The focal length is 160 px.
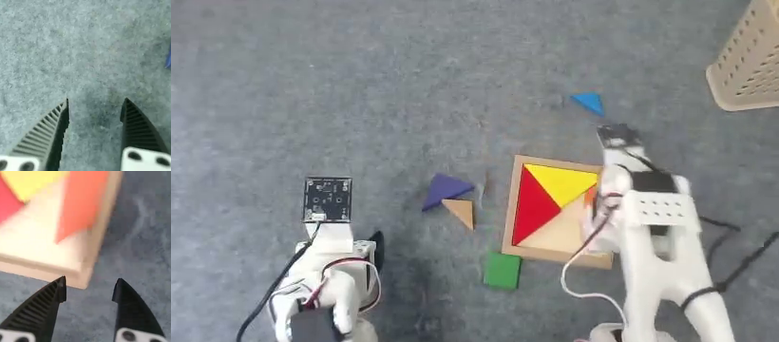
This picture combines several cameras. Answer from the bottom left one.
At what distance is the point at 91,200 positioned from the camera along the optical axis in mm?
113

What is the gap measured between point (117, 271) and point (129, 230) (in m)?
0.039

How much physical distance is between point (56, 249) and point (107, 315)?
3.51 inches

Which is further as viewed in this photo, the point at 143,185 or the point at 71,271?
the point at 71,271

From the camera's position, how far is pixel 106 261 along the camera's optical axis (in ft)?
0.471

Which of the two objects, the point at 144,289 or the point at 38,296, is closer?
the point at 38,296

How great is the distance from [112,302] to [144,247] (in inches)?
2.50

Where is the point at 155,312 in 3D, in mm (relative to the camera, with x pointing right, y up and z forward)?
(72, -58, 170)

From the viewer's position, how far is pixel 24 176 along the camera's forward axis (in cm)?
10.4

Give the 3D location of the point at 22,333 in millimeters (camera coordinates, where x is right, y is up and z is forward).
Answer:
(-28, -34, 71)

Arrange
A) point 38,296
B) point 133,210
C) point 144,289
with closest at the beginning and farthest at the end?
point 38,296
point 133,210
point 144,289

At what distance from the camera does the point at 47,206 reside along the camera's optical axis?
0.396 feet

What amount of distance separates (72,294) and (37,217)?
80 millimetres

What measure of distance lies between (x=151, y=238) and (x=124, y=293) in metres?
0.056

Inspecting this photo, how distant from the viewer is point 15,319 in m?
0.081

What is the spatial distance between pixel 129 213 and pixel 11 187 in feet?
0.286

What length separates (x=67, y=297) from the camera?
160 mm

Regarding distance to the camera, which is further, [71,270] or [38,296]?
[71,270]

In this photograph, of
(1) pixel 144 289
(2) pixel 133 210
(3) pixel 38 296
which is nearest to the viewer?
(3) pixel 38 296

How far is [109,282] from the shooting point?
0.502 feet

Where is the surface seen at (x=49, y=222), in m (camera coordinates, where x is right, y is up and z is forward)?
(-0.028, 0.027, 0.125)

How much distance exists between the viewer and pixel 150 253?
0.141 metres

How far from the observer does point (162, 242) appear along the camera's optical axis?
13.7 centimetres
